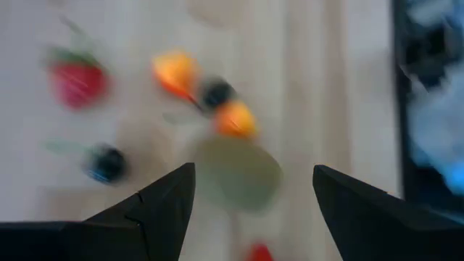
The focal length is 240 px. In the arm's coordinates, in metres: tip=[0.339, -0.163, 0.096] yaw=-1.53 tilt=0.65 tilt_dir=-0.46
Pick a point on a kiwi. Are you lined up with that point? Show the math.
Kiwi: pixel (238, 174)
Going straight down, the gripper lands at: (231, 175)
Offset right in the image ≈ 0.004 m
Offset up in the image ≈ 0.001 m
Image right, in the arm's axes = (cos(yaw), sin(yaw)) = (cos(-1.53), sin(-1.53)) = (0.041, -0.999)
Image up, in the arm's axes = (-sin(yaw), cos(yaw)) = (0.999, 0.041)
Move = offset right × image right + offset up × image up = 0.004 × (0.041, -0.999) + 0.001 × (0.999, 0.041) = (0.001, -0.004) m
New position = tip + move = (0.339, -0.163) + (0.001, -0.004) = (0.340, -0.167) m
Length of the move = √(0.001² + (-0.004)²) = 0.004 m
Lined up (within 0.02 m)? 0.004 < 0.02, so yes
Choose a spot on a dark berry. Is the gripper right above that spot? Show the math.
Dark berry: pixel (216, 92)
Going straight down, the gripper lands at: (231, 175)
Offset right in the image ≈ -0.003 m
Offset up in the image ≈ 0.062 m
Image right, in the arm's axes = (cos(yaw), sin(yaw)) = (cos(-1.53), sin(-1.53)) = (0.041, -0.999)
Image up, in the arm's axes = (-sin(yaw), cos(yaw)) = (0.999, 0.041)
Move = offset right × image right + offset up × image up = -0.003 × (0.041, -0.999) + 0.062 × (0.999, 0.041) = (0.062, 0.006) m
New position = tip + move = (0.339, -0.163) + (0.062, 0.006) = (0.401, -0.157) m
Length of the move = √(0.062² + 0.006²) = 0.062 m
Lined up (within 0.02 m)? 0.062 ≥ 0.02, so no
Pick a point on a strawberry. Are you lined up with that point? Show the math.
Strawberry: pixel (76, 82)
Going straight down, the gripper lands at: (231, 175)
Offset right in the image ≈ -0.094 m
Offset up in the image ≈ 0.056 m
Image right, in the arm's axes = (cos(yaw), sin(yaw)) = (cos(-1.53), sin(-1.53)) = (0.041, -0.999)
Image up, in the arm's axes = (-sin(yaw), cos(yaw)) = (0.999, 0.041)
Move = offset right × image right + offset up × image up = -0.094 × (0.041, -0.999) + 0.056 × (0.999, 0.041) = (0.052, 0.096) m
New position = tip + move = (0.339, -0.163) + (0.052, 0.096) = (0.391, -0.067) m
Length of the move = √(0.052² + 0.096²) = 0.109 m
Lined up (within 0.02 m)? 0.109 ≥ 0.02, so no
